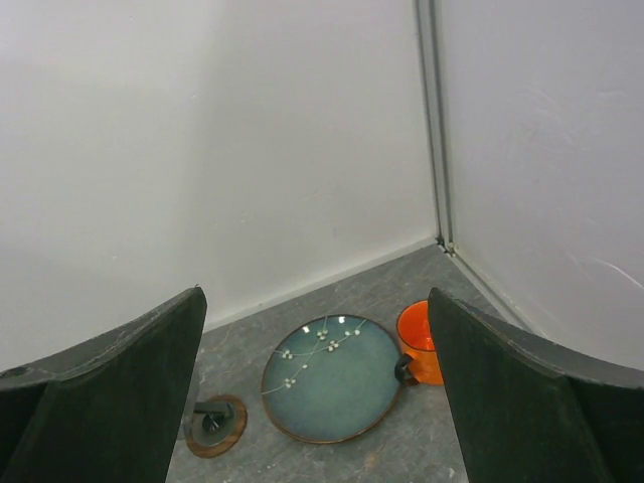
Measure how far the surface at (379, 128) and the surface at (286, 110) are from each other. Give it in millimeters.
162

distance from camera to the surface at (456, 198), in millimeters?
717

Depth of the surface at (379, 128) from the viewer, in millimeters?
657

Along the viewing direction, how far away is the surface at (286, 110), in millimeters?
601

So how far away from us is the surface at (344, 412) in this picture, in millimeters?
535

If I'm looking through this camera, how far away is the surface at (295, 161), in millimeters?
648

distance from camera to the surface at (88, 99), in millimeters?
526

